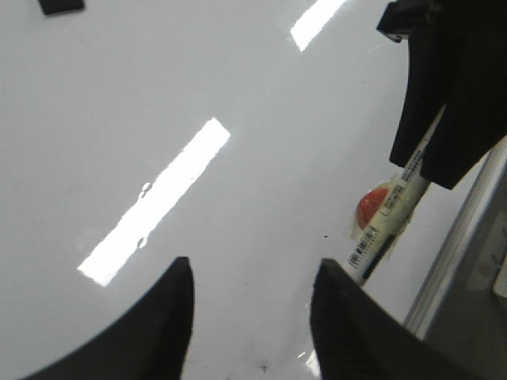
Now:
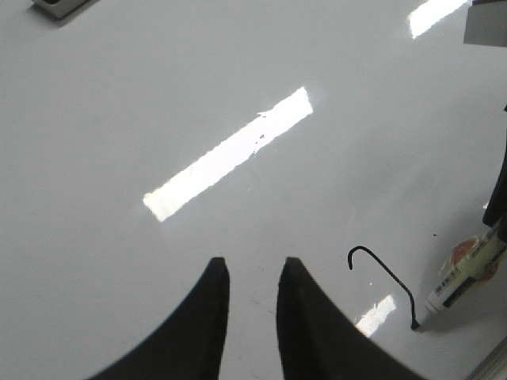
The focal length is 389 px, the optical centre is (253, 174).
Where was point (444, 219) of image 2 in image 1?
[330, 221]
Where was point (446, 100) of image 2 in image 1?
[309, 111]
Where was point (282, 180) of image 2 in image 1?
[172, 226]
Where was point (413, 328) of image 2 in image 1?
hidden
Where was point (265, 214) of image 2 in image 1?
[162, 266]
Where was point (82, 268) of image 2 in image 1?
out of view
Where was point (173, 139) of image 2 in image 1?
[50, 215]
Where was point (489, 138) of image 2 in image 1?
[352, 137]
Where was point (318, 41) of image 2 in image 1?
[183, 82]
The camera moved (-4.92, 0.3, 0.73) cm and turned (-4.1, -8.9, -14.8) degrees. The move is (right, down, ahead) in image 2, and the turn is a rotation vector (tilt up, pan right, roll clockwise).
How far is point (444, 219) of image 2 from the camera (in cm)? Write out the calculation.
Same point in image 1: (330, 221)
Lens distortion: small
Corrected for the turn = (330, 221) rotated by (4.1, 8.9, 14.8) degrees = (382, 221)
Shift in x = 382 - 444 = -62 px
Pixels from centre = 382 - 253 = 129 px
Depth = (focal length * move right - pixels from centre * move ahead) / shift = (389 * (-4.92) - 129 * 0.73) / (-62) = (-1913.88 - 94.17) / (-62) = -2008.05 / (-62) = 32.4 cm
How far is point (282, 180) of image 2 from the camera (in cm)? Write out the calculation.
Same point in image 1: (172, 226)
Lens distortion: small
Corrected for the turn = (172, 226) rotated by (4.1, 8.9, 14.8) degrees = (226, 183)
Shift in x = 226 - 282 = -56 px
Pixels from centre = 226 - 253 = -27 px
Depth = (focal length * move right - pixels from centre * move ahead) / shift = (389 * (-4.92) - (-27) * 0.73) / (-56) = (-1913.88 - (-19.71)) / (-56) = -1894.17 / (-56) = 33.8 cm
